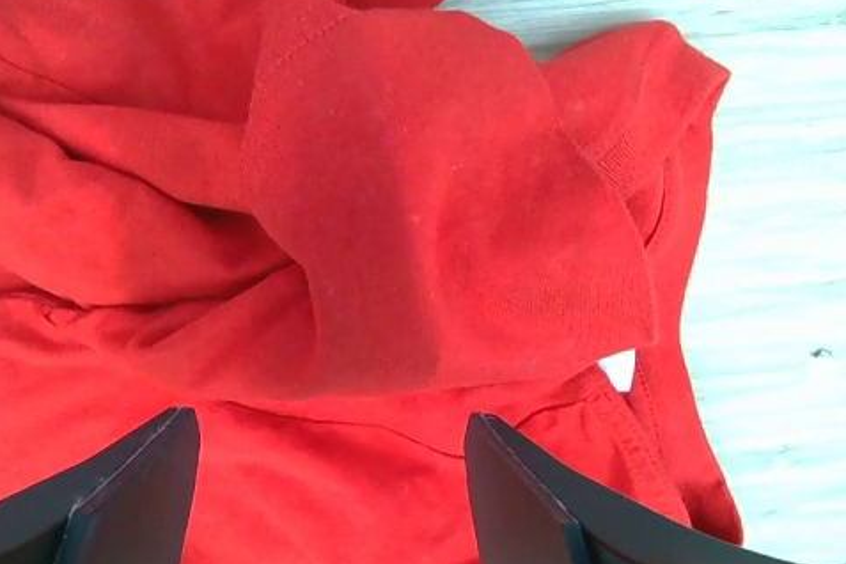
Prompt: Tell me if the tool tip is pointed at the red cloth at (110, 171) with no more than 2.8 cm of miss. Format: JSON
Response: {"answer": false}

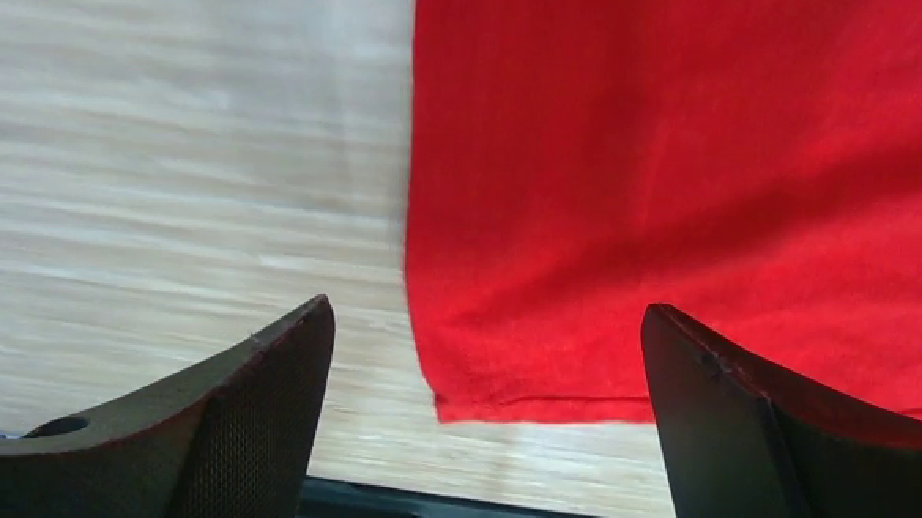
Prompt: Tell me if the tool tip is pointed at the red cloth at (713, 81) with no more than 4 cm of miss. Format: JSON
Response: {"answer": false}

